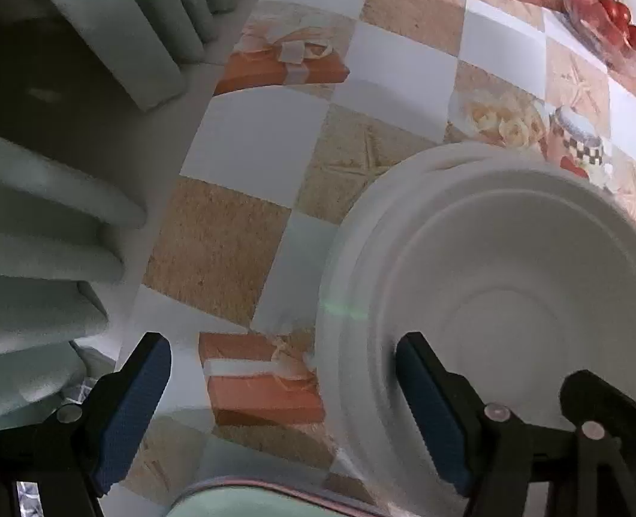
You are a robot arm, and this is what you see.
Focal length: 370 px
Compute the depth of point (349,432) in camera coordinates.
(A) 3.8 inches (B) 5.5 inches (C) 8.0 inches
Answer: (A)
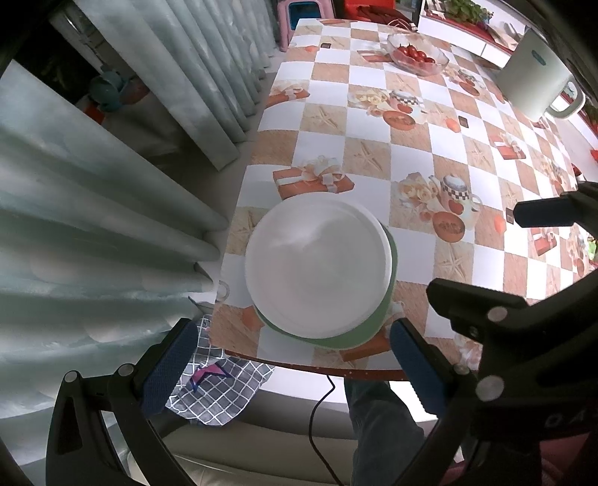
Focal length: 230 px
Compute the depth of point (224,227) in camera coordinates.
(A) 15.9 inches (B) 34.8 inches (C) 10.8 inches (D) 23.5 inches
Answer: (B)
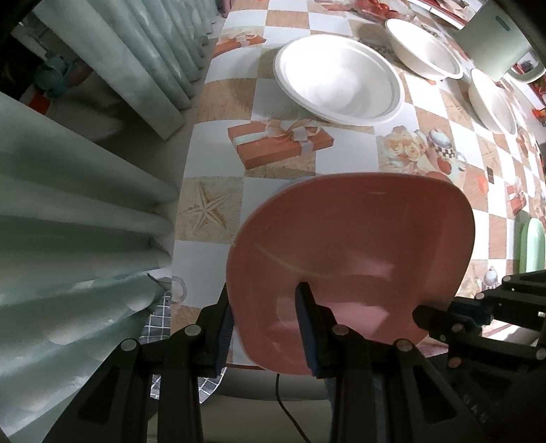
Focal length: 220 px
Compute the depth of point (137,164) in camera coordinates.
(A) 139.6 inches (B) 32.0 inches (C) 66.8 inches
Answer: (B)
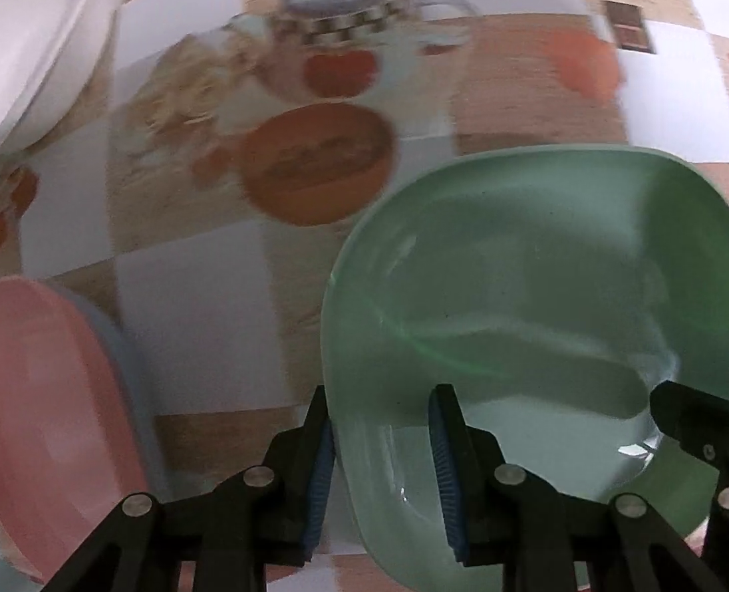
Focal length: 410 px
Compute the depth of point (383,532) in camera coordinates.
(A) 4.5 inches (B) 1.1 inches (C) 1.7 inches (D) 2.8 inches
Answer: (A)
